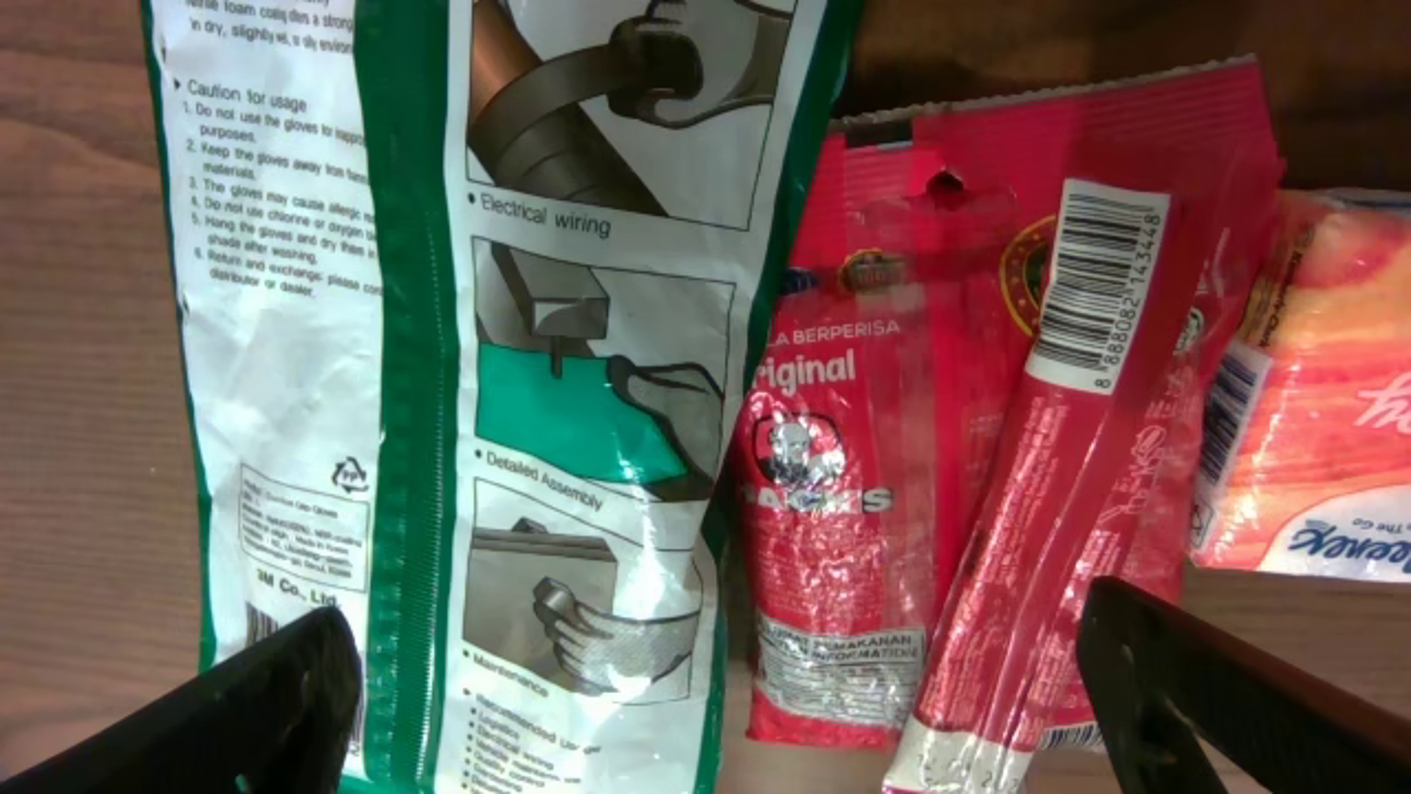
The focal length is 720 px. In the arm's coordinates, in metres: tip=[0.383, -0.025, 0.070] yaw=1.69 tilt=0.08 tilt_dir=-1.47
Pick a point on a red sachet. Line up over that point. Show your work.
Red sachet: at (827, 508)
Where the gripper would land: (717, 499)
Offset right in the picture ≈ 0.021 m
Offset up in the picture ≈ -0.011 m
Picture right, in the arm's axes = (cos(yaw), sin(yaw)) = (cos(1.69), sin(1.69)) = (-0.119, 0.993)
Picture up, in the arm's axes = (-sin(yaw), cos(yaw)) = (-0.993, -0.119)
Move = offset right × picture right + offset up × picture up = 0.021 × (-0.119, 0.993) + (-0.011) × (-0.993, -0.119) = (0.008, 0.022) m
Target = tip + move = (0.383, -0.025) + (0.008, 0.022) = (0.391, -0.003) m
Distance to move = √(0.008² + 0.022²) = 0.023 m
Lined up before moving (within 0.02 m)? 0.023 ≥ 0.02, so no
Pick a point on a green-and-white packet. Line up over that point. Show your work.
Green-and-white packet: at (552, 331)
Where the gripper would land: (717, 499)
Offset right in the picture ≈ -0.029 m
Offset up in the picture ≈ 0.030 m
Picture right, in the arm's axes = (cos(yaw), sin(yaw)) = (cos(1.69), sin(1.69)) = (-0.119, 0.993)
Picture up, in the arm's axes = (-sin(yaw), cos(yaw)) = (-0.993, -0.119)
Move = offset right × picture right + offset up × picture up = -0.029 × (-0.119, 0.993) + 0.030 × (-0.993, -0.119) = (-0.026, -0.032) m
Target = tip + move = (0.383, -0.025) + (-0.026, -0.032) = (0.357, -0.057) m
Distance to move = √((-0.026)² + (-0.032)²) = 0.041 m
Lined up before moving (within 0.02 m)? 0.041 ≥ 0.02, so no
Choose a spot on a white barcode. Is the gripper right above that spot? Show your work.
White barcode: at (1103, 279)
Where the gripper would land: (717, 499)
Offset right in the picture ≈ 0.061 m
Offset up in the picture ≈ 0.040 m
Picture right, in the arm's axes = (cos(yaw), sin(yaw)) = (cos(1.69), sin(1.69)) = (-0.119, 0.993)
Picture up, in the arm's axes = (-sin(yaw), cos(yaw)) = (-0.993, -0.119)
Move = offset right × picture right + offset up × picture up = 0.061 × (-0.119, 0.993) + 0.040 × (-0.993, -0.119) = (-0.047, 0.056) m
Target = tip + move = (0.383, -0.025) + (-0.047, 0.056) = (0.336, 0.031) m
Distance to move = √((-0.047)² + 0.056²) = 0.073 m
Lined up (within 0.02 m)? 0.073 ≥ 0.02, so no
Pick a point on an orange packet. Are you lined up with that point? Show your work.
Orange packet: at (1312, 398)
Where the gripper would land: (717, 499)
Offset right in the picture ≈ 0.106 m
Offset up in the picture ≈ 0.018 m
Picture right, in the arm's axes = (cos(yaw), sin(yaw)) = (cos(1.69), sin(1.69)) = (-0.119, 0.993)
Picture up, in the arm's axes = (-sin(yaw), cos(yaw)) = (-0.993, -0.119)
Move = offset right × picture right + offset up × picture up = 0.106 × (-0.119, 0.993) + 0.018 × (-0.993, -0.119) = (-0.030, 0.103) m
Target = tip + move = (0.383, -0.025) + (-0.030, 0.103) = (0.353, 0.078) m
Distance to move = √((-0.030)² + 0.103²) = 0.107 m
Lined up (within 0.02 m)? 0.107 ≥ 0.02, so no
